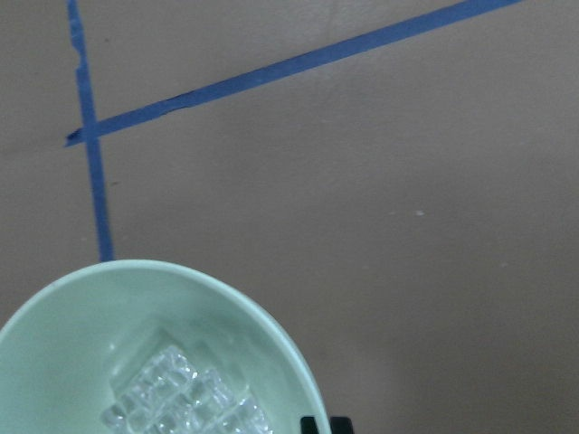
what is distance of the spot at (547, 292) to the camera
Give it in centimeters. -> Estimated at 20.4 cm.
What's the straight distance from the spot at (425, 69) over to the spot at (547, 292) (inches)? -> About 5.1 in apart.
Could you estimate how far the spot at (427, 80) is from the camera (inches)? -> The spot at (427, 80) sits about 8.9 in away.
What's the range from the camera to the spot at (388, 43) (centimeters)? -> That's 23.2 cm.
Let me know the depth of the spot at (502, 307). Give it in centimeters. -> The spot at (502, 307) sits about 20.7 cm away.
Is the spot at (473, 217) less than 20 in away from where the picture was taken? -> Yes
